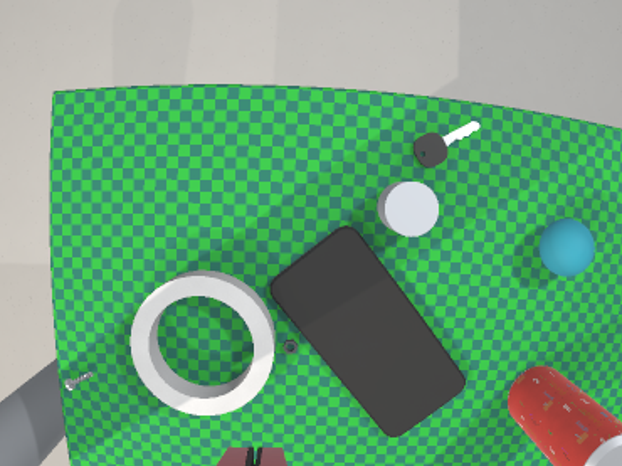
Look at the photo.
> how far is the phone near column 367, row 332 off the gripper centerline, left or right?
right 5.9 centimeters
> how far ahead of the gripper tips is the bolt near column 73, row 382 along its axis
roughly 25.3 centimeters
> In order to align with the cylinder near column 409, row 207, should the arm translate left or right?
right
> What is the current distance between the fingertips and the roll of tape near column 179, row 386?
roughly 27.0 centimeters
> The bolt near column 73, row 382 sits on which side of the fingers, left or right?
left
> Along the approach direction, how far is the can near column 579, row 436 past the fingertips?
roughly 15.1 centimeters
